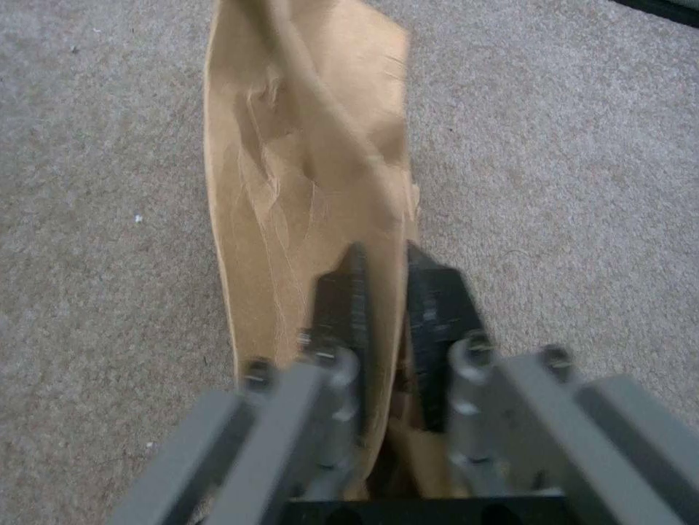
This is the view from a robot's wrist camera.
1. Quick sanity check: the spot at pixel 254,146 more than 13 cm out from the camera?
yes
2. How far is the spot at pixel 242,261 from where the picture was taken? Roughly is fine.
~16 cm
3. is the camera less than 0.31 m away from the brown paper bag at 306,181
yes
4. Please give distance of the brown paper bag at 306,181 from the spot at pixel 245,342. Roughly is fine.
~6 cm
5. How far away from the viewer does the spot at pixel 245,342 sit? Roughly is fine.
~16 cm
